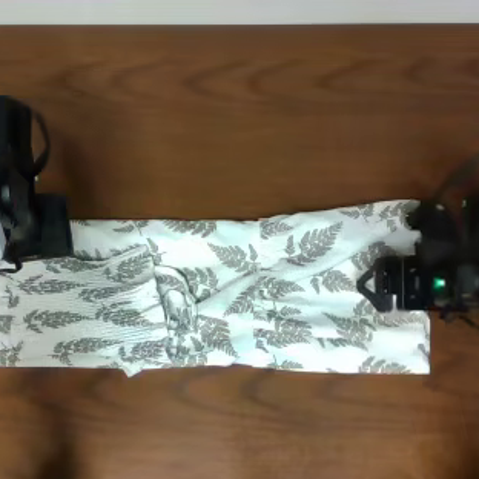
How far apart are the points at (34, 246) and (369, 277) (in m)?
0.415
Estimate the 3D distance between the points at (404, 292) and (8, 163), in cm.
47.6
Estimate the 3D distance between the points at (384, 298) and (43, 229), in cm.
40.5
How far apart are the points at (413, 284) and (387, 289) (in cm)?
3.0
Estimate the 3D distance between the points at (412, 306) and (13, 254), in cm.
45.6
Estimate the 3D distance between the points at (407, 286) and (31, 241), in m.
0.430
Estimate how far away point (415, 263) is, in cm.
82.8
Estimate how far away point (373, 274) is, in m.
0.874
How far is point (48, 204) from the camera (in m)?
0.733
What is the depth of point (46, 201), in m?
0.733
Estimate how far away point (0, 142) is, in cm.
61.0
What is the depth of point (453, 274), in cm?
79.3
